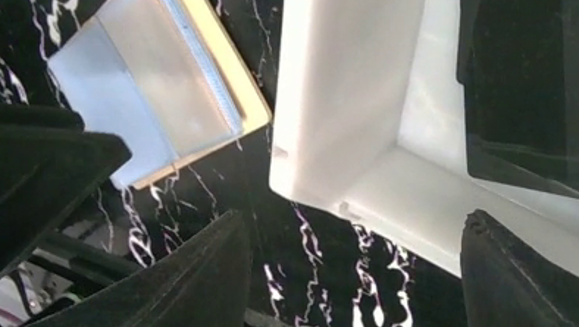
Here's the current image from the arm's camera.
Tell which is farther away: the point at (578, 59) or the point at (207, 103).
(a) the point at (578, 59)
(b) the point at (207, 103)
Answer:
(b) the point at (207, 103)
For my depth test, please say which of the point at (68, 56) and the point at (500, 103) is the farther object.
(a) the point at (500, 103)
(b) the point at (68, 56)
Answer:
(b) the point at (68, 56)
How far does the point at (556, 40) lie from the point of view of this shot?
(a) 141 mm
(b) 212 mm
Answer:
(b) 212 mm
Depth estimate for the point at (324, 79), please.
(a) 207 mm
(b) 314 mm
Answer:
(a) 207 mm
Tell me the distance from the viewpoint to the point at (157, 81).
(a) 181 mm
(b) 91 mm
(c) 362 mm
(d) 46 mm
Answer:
(c) 362 mm
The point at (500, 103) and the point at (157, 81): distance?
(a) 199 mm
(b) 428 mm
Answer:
(a) 199 mm
